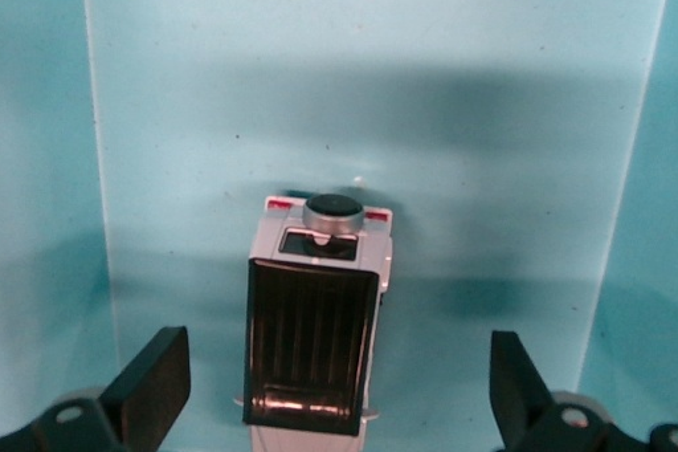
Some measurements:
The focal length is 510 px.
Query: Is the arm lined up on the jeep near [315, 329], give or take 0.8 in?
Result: yes
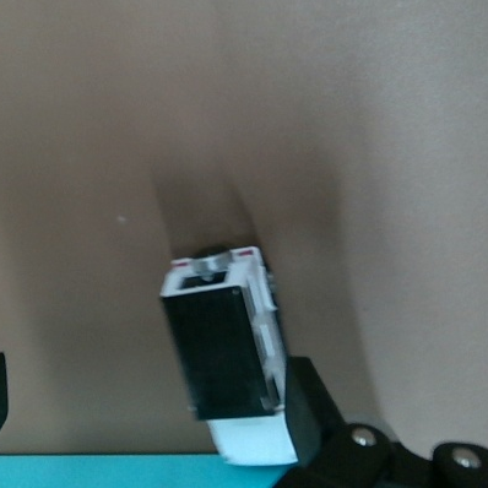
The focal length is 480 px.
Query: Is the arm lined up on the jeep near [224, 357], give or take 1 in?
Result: no
